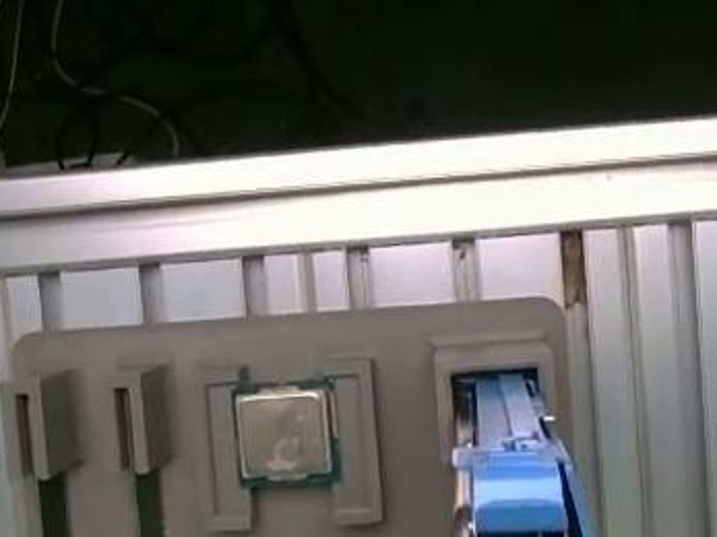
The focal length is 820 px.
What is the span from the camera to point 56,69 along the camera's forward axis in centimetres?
120.4

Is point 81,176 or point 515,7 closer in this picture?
point 81,176

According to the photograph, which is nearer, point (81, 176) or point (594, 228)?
point (594, 228)

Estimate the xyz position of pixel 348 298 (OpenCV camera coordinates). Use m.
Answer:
(-0.003, 0.011, 0.308)

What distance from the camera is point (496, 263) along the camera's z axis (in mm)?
301

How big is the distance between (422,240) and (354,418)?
70mm

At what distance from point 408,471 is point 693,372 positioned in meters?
0.11

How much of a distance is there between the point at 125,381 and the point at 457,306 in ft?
0.39

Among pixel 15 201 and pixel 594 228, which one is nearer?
pixel 594 228

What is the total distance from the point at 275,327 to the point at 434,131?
0.86 m

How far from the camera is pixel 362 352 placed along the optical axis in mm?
299

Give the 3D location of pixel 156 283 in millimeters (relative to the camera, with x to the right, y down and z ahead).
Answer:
(-76, 6, 319)

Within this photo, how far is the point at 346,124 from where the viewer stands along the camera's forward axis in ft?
3.75

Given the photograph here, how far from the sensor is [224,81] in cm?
116.7

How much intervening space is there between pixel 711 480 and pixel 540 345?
8.8 centimetres

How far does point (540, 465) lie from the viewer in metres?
0.15

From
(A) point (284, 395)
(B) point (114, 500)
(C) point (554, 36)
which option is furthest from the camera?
(C) point (554, 36)

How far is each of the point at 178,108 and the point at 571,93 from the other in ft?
1.80

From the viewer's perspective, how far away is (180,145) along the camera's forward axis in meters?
1.18

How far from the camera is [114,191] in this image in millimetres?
319

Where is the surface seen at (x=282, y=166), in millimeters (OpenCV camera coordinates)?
(-28, -38, 310)

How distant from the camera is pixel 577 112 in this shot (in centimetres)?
110.2

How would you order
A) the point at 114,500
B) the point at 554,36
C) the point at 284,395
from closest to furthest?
the point at 284,395 → the point at 114,500 → the point at 554,36
